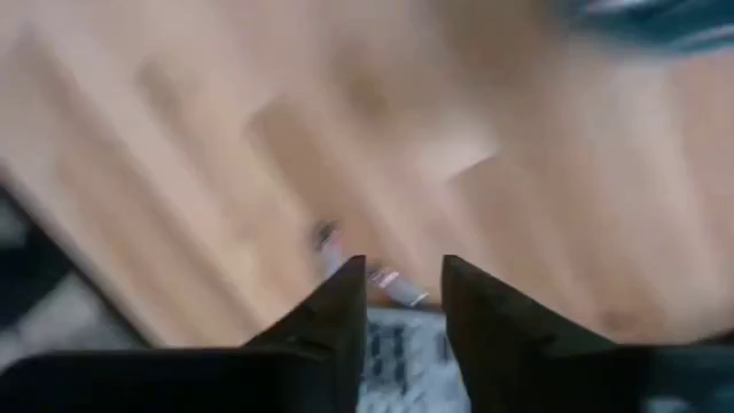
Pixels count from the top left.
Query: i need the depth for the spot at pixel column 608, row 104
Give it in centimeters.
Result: approximately 23.1 centimeters
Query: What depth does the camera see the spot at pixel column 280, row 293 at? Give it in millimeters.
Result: approximately 296 millimeters
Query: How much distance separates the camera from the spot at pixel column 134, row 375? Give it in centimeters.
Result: approximately 3.5 centimeters
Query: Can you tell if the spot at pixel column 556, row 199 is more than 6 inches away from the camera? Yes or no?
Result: yes
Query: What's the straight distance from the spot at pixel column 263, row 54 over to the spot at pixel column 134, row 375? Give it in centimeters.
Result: approximately 23.9 centimeters
